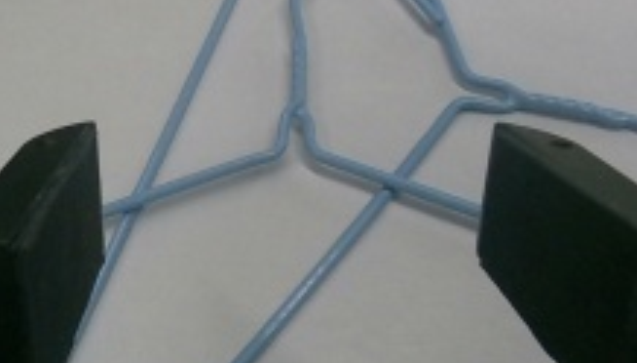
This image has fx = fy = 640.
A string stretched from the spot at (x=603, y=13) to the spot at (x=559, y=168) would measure 19 centimetres.
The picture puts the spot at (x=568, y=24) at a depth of 25 centimetres.
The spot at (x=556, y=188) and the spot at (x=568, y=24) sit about 19 centimetres from each other.
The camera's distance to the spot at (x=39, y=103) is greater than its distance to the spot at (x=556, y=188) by 15 centimetres.
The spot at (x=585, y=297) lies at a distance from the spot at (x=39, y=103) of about 22 centimetres.
